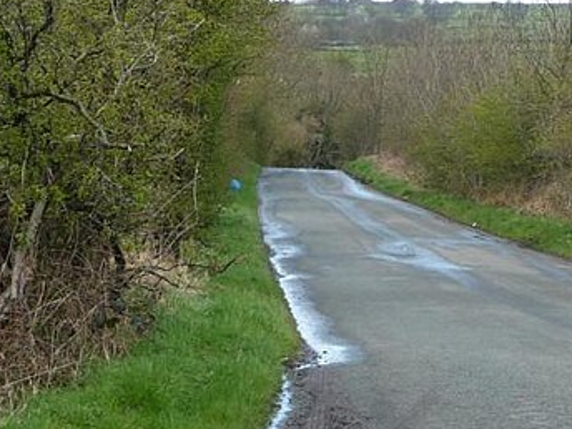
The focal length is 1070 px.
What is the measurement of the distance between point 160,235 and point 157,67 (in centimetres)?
333

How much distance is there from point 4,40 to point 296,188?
4252 cm

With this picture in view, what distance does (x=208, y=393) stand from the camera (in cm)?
959

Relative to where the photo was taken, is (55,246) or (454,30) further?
(454,30)

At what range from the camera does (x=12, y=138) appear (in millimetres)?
9792

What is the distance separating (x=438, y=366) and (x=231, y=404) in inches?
123

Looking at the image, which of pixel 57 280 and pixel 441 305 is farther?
pixel 441 305

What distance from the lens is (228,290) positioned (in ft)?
51.4

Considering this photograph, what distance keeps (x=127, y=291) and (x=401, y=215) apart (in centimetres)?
2677

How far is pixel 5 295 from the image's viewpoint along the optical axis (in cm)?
952

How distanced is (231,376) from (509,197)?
2830 cm

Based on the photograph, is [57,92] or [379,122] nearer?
[57,92]

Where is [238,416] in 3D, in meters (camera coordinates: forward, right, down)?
(9.22, -0.41, 1.75)

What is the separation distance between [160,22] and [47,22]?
293cm

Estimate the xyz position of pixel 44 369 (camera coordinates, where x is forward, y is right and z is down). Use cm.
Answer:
(928, -210, 135)

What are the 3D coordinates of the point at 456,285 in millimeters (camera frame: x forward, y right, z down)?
(19418, 3092, 1286)

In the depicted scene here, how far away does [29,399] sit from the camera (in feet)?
27.3

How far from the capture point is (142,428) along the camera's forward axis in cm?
826

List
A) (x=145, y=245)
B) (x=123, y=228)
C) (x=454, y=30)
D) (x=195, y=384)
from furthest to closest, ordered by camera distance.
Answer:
(x=454, y=30) > (x=145, y=245) > (x=123, y=228) > (x=195, y=384)

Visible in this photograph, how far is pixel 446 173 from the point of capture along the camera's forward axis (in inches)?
1771

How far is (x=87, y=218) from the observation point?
1090cm

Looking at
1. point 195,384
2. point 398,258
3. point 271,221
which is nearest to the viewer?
point 195,384

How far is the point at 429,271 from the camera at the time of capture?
70.6 feet
